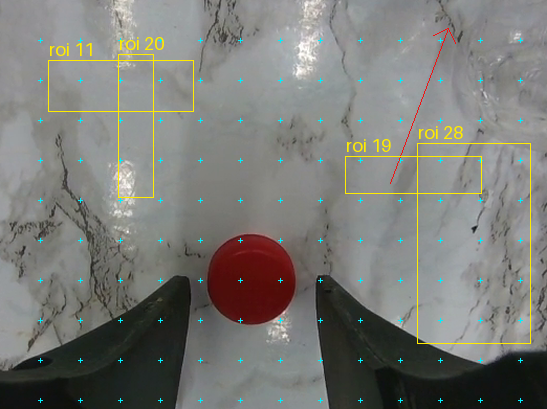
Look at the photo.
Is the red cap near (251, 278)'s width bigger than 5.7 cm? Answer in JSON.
{"result": false}
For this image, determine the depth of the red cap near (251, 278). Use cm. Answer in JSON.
{"result_cm": 14.4}
